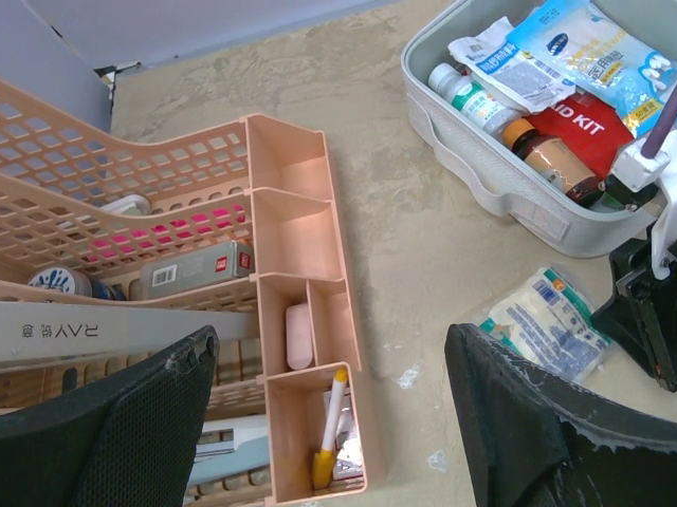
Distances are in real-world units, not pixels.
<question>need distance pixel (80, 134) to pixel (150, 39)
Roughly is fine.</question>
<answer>Straight line: 28cm.</answer>
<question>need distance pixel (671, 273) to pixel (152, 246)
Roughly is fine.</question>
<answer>Straight line: 43cm.</answer>
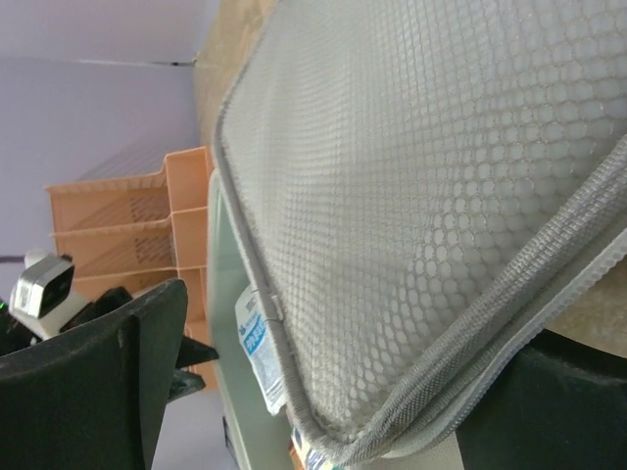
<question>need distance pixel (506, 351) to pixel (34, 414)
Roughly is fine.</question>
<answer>Straight line: 9cm.</answer>
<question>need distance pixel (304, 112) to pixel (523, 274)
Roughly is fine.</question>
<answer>Straight line: 13cm.</answer>
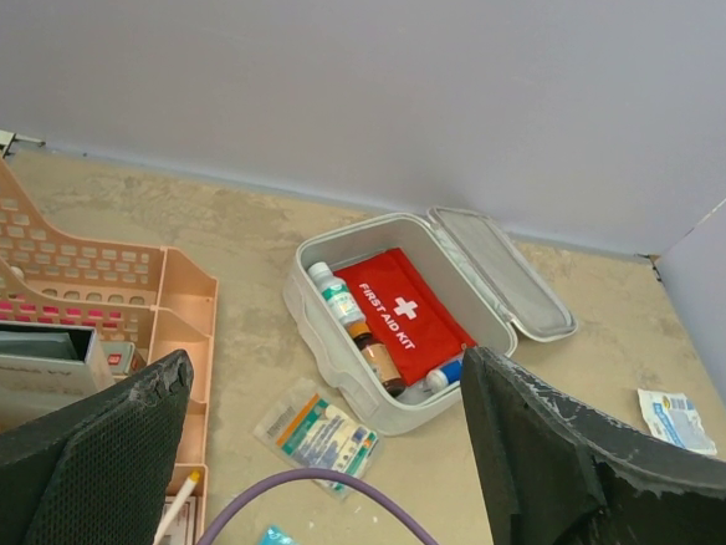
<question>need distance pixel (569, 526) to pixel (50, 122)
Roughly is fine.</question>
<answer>Straight line: 84cm.</answer>
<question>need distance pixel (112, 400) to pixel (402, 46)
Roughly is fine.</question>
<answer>Straight line: 68cm.</answer>
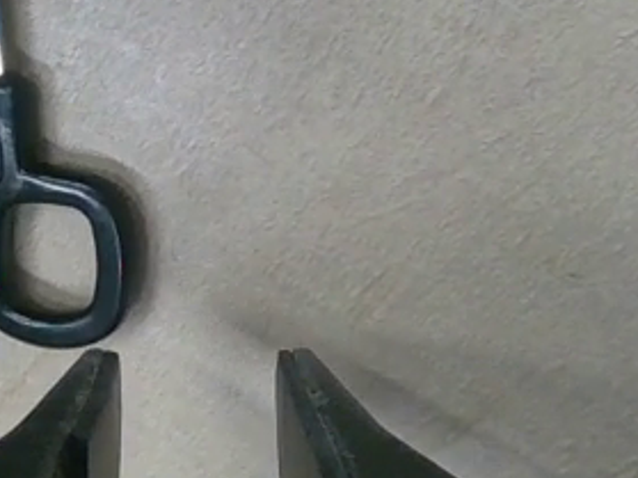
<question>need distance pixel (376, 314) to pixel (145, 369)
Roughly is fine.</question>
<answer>Straight line: 4cm.</answer>
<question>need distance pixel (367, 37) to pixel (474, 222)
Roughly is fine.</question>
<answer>Straight line: 3cm.</answer>
